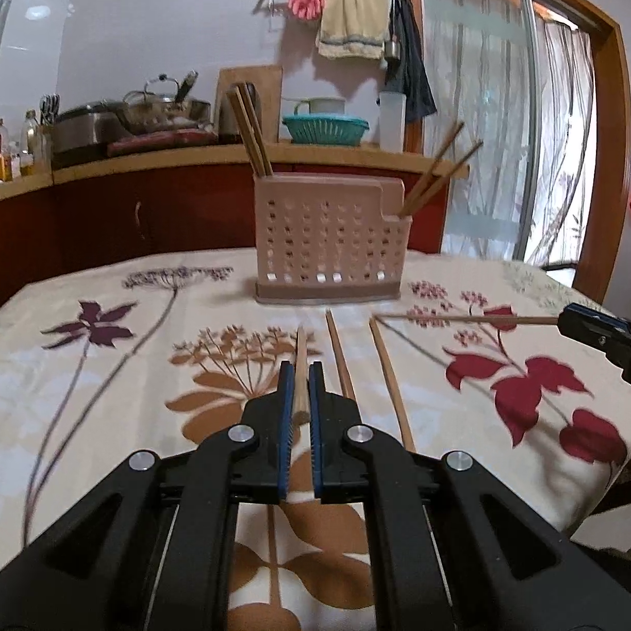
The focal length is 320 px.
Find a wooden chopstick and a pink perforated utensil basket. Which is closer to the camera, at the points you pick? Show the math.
Wooden chopstick: at (389, 376), depth: about 25.5 cm
Pink perforated utensil basket: at (332, 238), depth: about 34.6 cm
Depths: 25.5 < 34.6
Closer: wooden chopstick
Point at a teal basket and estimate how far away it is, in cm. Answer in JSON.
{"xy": [309, 129], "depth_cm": 91.7}
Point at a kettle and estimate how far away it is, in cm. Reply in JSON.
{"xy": [226, 131], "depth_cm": 90.9}
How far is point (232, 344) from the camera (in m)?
0.297
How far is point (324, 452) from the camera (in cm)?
7.1
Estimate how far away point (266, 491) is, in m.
0.061
